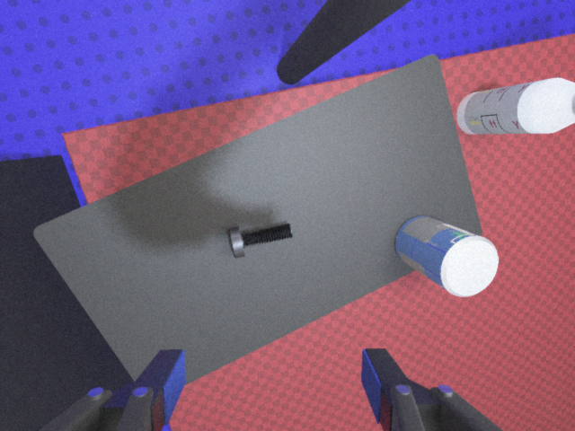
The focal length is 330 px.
Prompt: What's the depth of the spot at pixel 199,178 in this frame? Say it as you would aloud.
Response: four hundred four millimetres

Prompt: Looking at this photo, would you say the can at 447,255 is nearer to the camera than the spot at pixel 32,377? Write 1 for yes and 0 for no.
Response: 1

Prompt: What is the distance between the camera and the bottle at 519,109? Say it as you would aloud.
Response: three hundred fifty-seven millimetres

Prompt: Which is closest to the camera between the spot at pixel 87,254 and the spot at pixel 562,52?
Response: the spot at pixel 87,254

Prompt: Determine the distance from the bolt at 257,237 to the spot at pixel 199,178. Say it as you would aloud.
Response: one hundred one millimetres

Prompt: If you measured from the camera, would the bolt at 257,237 or the spot at pixel 79,21 be closer?
Response: the bolt at 257,237

Prompt: distance from camera to the spot at pixel 357,269? Say it as you would aloud.
Response: four hundred seventy-four millimetres

